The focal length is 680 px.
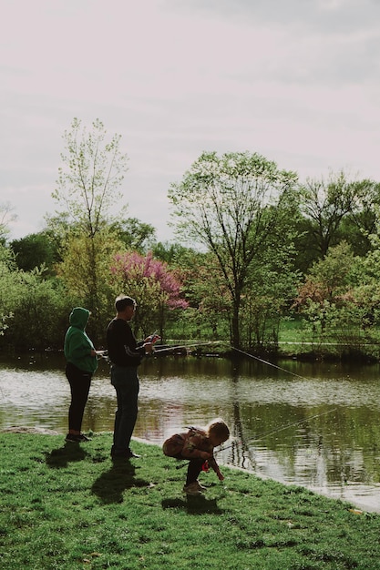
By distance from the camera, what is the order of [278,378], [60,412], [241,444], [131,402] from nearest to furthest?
[131,402], [241,444], [60,412], [278,378]

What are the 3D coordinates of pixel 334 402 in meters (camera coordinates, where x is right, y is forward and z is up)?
(3.93, 18.58, -3.18)

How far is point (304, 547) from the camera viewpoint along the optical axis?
5512 mm

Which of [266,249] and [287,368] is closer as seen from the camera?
[287,368]

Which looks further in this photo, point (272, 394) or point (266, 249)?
point (266, 249)

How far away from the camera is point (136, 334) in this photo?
1453 inches

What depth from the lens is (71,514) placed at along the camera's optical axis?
6246 mm

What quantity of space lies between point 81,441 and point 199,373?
16363mm

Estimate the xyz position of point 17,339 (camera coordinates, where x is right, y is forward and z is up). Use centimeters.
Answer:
(-994, 3953, -313)

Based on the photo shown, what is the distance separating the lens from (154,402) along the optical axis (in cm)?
1789

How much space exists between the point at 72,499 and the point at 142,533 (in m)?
1.24

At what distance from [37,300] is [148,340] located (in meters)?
31.2

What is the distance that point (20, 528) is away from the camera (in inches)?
229

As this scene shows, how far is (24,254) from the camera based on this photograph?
64.6m

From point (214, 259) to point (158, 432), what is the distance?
2552cm

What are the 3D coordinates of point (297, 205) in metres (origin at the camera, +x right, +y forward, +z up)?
(6.03, 38.41, 4.47)

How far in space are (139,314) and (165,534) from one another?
30.6 metres

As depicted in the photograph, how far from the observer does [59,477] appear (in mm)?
7605

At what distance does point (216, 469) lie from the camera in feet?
24.6

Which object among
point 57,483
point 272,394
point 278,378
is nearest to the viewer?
point 57,483

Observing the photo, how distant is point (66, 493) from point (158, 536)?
1642 millimetres

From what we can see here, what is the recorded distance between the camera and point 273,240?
38.4m

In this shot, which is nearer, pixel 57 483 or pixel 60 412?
pixel 57 483
